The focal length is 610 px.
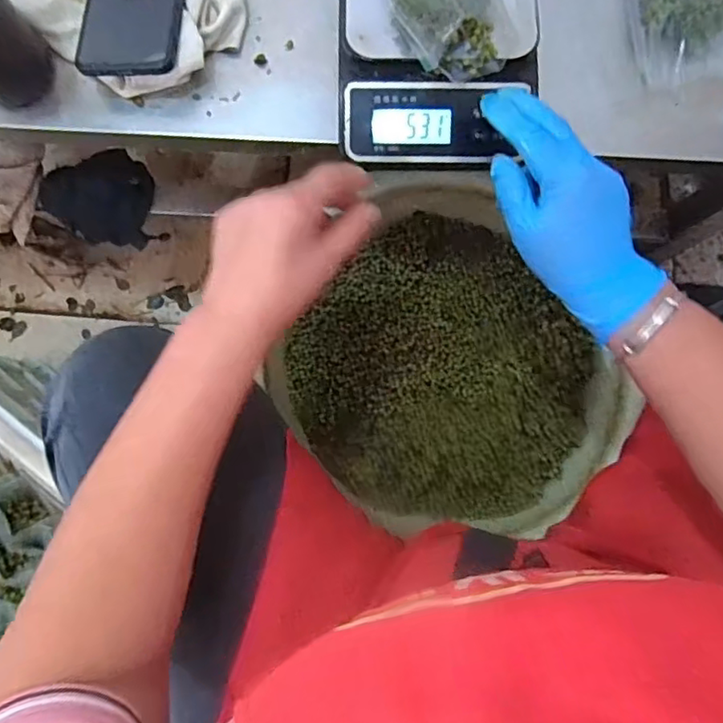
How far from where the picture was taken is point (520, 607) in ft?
0.886

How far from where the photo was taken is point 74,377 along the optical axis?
0.410 metres

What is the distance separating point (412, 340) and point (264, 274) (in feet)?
0.977

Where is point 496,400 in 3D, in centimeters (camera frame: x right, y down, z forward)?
(13.5, 3.7, 62.6)

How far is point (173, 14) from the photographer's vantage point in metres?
0.458

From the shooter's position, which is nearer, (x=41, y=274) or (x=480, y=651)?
(x=480, y=651)

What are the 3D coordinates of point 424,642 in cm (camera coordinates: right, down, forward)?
(2.6, 11.4, 26.5)

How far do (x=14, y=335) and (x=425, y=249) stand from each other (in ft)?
2.077

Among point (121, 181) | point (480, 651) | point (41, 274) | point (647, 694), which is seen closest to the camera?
point (647, 694)

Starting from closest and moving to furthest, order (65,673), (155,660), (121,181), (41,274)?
(65,673), (155,660), (121,181), (41,274)

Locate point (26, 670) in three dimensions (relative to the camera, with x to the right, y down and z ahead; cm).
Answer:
(-15.4, 14.0, 29.5)

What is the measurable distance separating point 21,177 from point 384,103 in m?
0.476

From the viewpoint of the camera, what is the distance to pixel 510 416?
623 millimetres

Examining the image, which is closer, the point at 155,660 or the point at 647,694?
the point at 647,694

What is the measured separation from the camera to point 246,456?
0.459 m

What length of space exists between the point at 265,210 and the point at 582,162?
0.195 metres

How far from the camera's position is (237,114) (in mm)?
485

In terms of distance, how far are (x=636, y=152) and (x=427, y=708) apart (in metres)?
0.441

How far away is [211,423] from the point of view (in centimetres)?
34.8

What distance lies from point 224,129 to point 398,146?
0.474 feet

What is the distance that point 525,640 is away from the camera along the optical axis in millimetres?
254

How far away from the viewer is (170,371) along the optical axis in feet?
1.129
